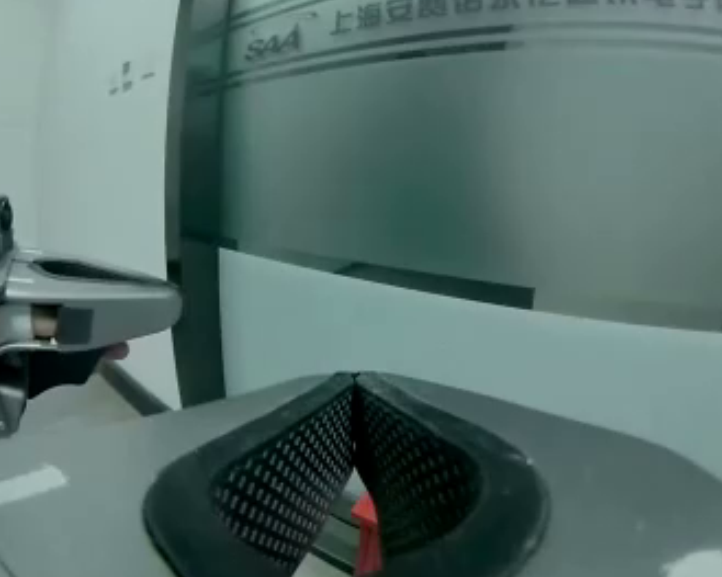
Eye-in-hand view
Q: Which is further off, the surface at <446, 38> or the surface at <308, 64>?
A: surface at <308, 64>
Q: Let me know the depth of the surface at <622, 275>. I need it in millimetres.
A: 438
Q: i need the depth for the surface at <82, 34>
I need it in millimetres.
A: 1008
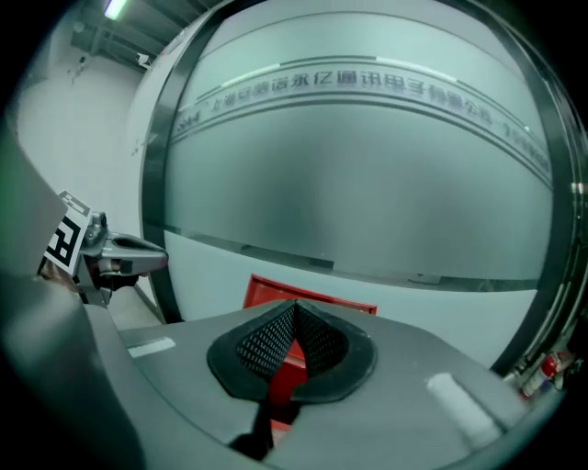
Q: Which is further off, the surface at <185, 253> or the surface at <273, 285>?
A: surface at <185, 253>
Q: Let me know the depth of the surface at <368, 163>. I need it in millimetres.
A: 271
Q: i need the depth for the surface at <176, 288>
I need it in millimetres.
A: 601
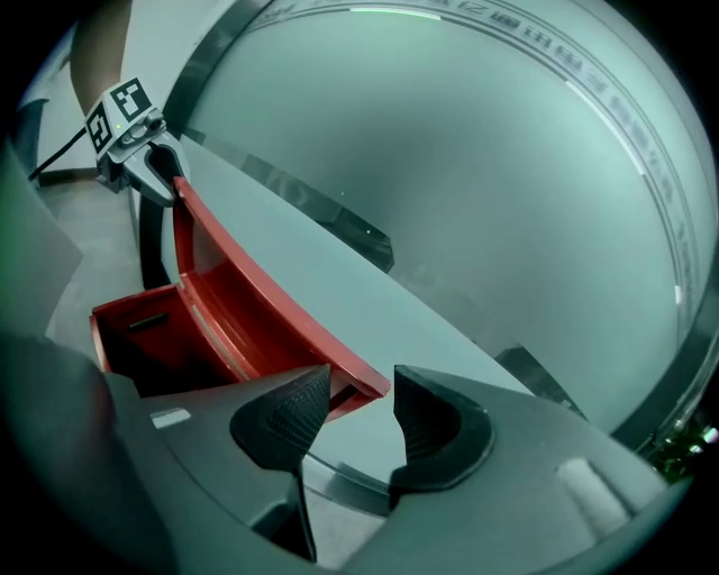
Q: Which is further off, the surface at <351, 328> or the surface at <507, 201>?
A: surface at <351, 328>
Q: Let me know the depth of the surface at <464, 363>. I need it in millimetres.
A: 211
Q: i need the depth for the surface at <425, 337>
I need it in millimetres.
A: 221
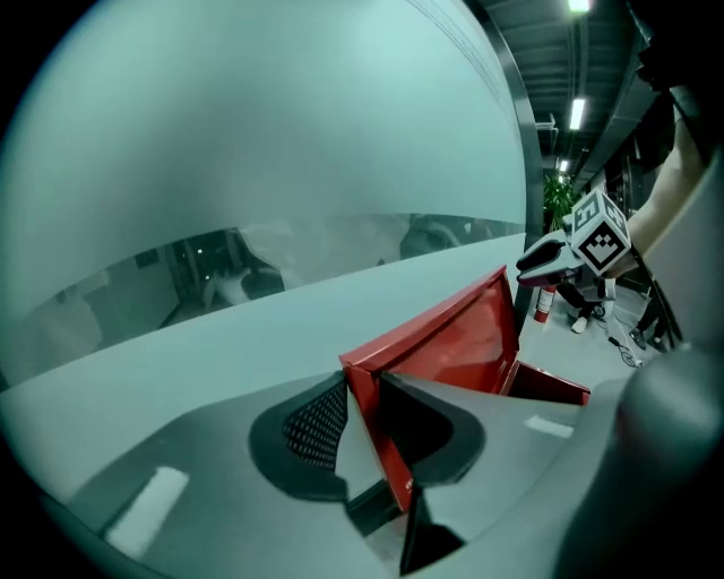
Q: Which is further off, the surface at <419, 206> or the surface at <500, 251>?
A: surface at <500, 251>
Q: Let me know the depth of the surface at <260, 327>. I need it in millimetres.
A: 74
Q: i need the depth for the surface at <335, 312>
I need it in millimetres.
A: 98
